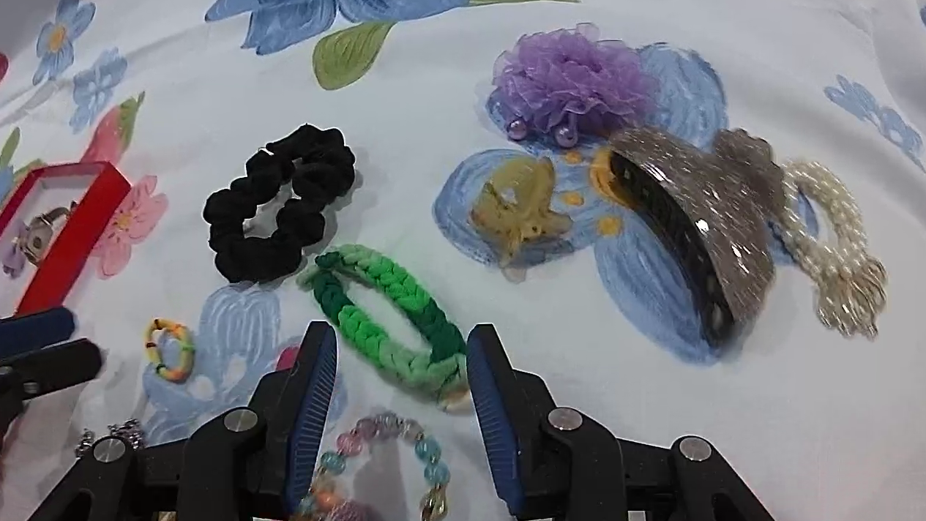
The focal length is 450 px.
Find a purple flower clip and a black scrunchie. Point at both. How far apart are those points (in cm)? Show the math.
Purple flower clip: pixel (564, 84), depth ≈ 19.2 cm
Black scrunchie: pixel (312, 160), depth ≈ 21.5 cm
Offset in the image plane ≈ 12.3 cm
Depth offset = 21.5 − 19.2 = 2.3 cm
Distance = √(offset in the image plane² + depth offset²) = √(12.3² + 2.3²) = 12.5 cm
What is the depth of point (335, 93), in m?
0.268
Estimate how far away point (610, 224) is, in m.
0.172
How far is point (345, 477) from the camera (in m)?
0.144
